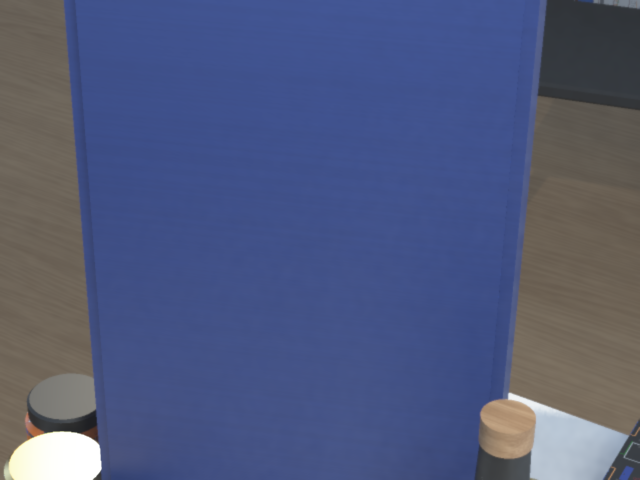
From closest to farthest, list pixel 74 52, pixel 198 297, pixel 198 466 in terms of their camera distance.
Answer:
pixel 74 52 → pixel 198 297 → pixel 198 466

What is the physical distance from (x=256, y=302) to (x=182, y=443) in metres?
0.131

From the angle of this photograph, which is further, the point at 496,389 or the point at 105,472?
the point at 105,472

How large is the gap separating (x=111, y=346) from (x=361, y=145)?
0.751 feet

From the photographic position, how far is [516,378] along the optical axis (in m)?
2.872

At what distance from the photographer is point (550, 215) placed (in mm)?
3379

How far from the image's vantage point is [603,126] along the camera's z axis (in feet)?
12.277

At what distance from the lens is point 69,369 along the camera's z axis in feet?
9.442

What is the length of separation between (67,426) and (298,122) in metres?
0.358

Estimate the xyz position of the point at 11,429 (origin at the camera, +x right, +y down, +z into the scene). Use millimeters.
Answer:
(-544, 334, 2725)

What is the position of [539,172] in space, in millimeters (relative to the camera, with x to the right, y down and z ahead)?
(503, -155, 3543)

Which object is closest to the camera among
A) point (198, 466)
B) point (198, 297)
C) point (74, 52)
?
point (74, 52)

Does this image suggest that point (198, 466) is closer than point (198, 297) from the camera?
No

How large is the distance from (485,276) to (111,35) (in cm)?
26.2

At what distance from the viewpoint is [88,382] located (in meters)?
1.167

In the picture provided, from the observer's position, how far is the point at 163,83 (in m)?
0.895

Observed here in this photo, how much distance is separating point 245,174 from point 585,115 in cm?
296.9

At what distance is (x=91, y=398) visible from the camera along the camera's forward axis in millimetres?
1151

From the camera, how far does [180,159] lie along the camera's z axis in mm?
919

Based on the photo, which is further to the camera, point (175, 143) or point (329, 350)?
point (329, 350)

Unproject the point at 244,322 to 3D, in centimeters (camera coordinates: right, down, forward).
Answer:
(-4.8, 5.2, 97.3)

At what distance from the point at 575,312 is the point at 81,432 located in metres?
2.040

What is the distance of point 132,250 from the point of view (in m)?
0.960
